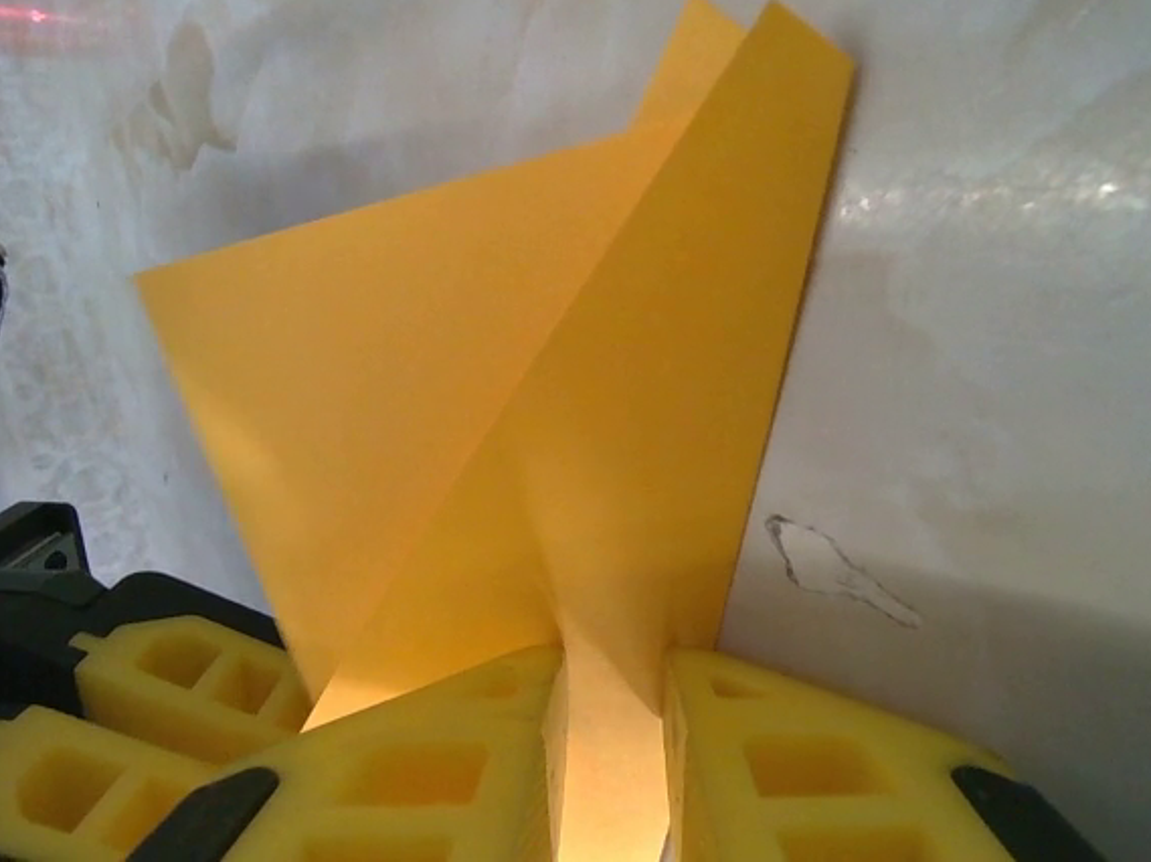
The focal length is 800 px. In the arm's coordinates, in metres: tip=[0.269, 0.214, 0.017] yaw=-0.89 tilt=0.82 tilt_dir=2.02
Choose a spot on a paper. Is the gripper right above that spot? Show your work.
Paper: pixel (581, 516)
Where the gripper would land: (616, 685)
Gap right in the image ≈ -0.001 m
Gap up in the image ≈ 0.023 m
Image right, in the arm's axes = (cos(yaw), sin(yaw)) = (cos(-0.89), sin(-0.89)) = (0.629, -0.777)
Image up, in the arm's axes = (-sin(yaw), cos(yaw)) = (0.777, 0.629)
Move = gap right × image right + gap up × image up = -0.001 × (0.629, -0.777) + 0.023 × (0.777, 0.629) = (0.017, 0.015) m
Target = tip + move = (0.269, 0.214) + (0.017, 0.015) = (0.286, 0.229) m
Length of the move = √(0.017² + 0.015²) = 0.023 m
Lined up (within 0.02 m)? 0.023 ≥ 0.02, so no
